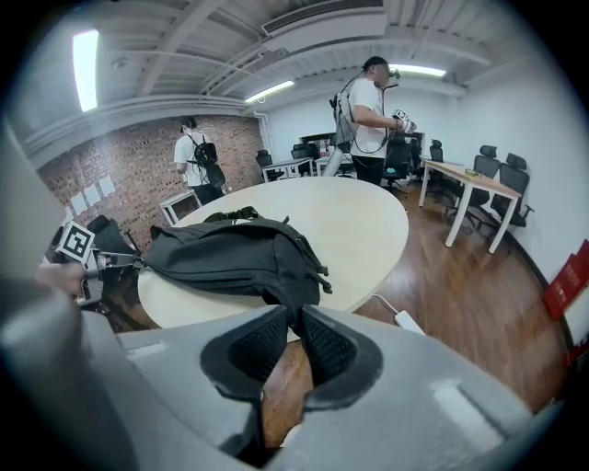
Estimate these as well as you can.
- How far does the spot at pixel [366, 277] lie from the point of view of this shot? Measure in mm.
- ~190mm
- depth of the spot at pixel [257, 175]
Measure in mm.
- ~4421mm
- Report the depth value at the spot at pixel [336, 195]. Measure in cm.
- ~52.1cm
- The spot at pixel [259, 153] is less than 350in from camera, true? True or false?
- true
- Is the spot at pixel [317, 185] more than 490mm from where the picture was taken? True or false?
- true
